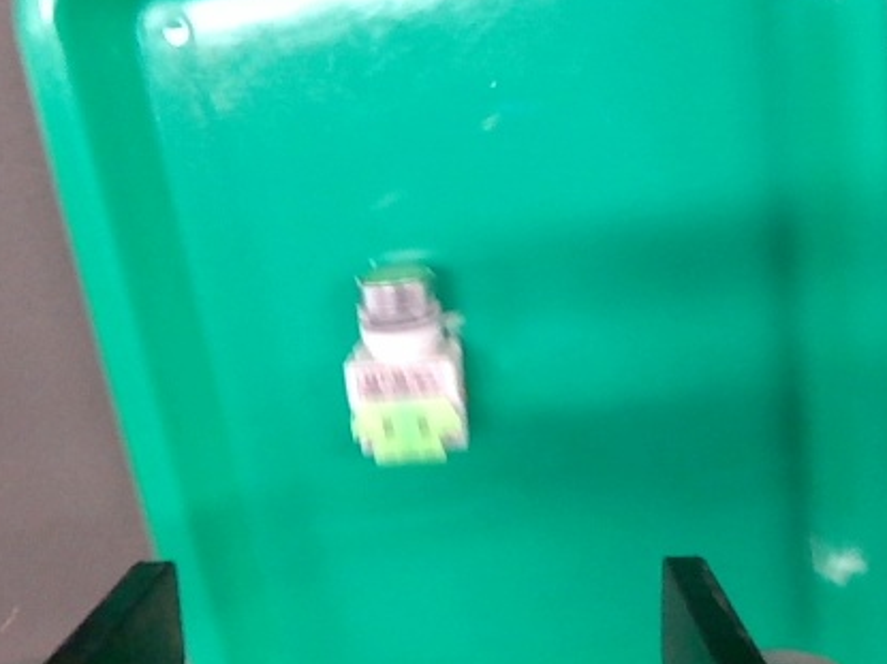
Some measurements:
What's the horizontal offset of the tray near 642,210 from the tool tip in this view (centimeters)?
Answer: right by 6.7
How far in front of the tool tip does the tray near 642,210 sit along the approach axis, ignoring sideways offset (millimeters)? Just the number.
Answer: 128
